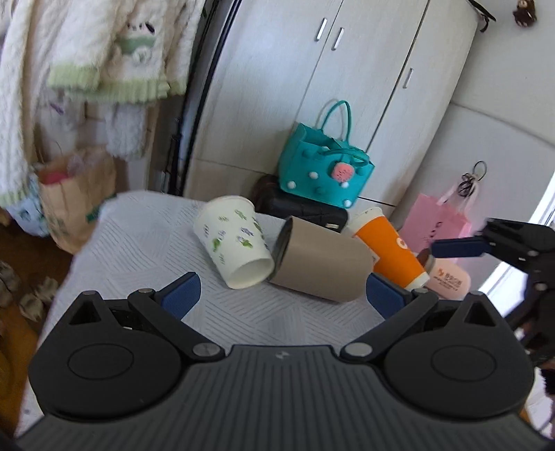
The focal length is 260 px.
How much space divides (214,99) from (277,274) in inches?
28.94

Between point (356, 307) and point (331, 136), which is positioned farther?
point (331, 136)

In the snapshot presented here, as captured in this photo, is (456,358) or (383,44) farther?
(383,44)

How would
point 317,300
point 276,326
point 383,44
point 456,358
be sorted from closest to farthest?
1. point 456,358
2. point 276,326
3. point 317,300
4. point 383,44

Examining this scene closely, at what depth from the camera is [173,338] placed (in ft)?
0.207

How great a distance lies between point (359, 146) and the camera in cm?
100.5

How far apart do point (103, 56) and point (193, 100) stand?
2.078 ft

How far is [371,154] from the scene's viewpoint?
3.407 feet

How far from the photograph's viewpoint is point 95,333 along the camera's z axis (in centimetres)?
5.5

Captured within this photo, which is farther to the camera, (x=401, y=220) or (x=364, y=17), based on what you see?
(x=401, y=220)

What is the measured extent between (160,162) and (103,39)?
85.5cm

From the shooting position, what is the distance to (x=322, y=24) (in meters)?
0.704

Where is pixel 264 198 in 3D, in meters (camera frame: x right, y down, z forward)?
(-0.052, -0.050, 0.855)

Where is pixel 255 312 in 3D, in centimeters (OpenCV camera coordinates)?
(-2.4, 9.5, 23.3)

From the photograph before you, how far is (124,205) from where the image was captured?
10.89 inches

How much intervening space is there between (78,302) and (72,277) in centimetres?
15.2

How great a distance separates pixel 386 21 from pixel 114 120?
1043 millimetres

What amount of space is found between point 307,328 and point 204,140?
30.89 inches

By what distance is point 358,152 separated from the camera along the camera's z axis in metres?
0.774

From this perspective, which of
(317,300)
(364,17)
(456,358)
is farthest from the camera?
(364,17)

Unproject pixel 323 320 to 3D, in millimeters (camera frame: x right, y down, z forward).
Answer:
(46, 113, 253)

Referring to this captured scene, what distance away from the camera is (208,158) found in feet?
2.964

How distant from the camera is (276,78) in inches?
31.31
